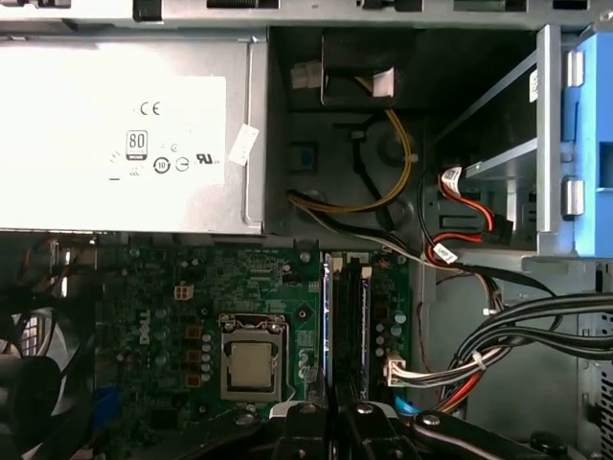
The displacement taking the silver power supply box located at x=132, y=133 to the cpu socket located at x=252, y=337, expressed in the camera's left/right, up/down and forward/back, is 3 centimetres right, 12 centimetres down and 13 centimetres forward.
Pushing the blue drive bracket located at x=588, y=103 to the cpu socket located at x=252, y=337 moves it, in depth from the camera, farther
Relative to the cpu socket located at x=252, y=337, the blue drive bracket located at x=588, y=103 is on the right in the image.
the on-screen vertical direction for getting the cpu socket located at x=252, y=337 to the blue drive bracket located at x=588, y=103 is up
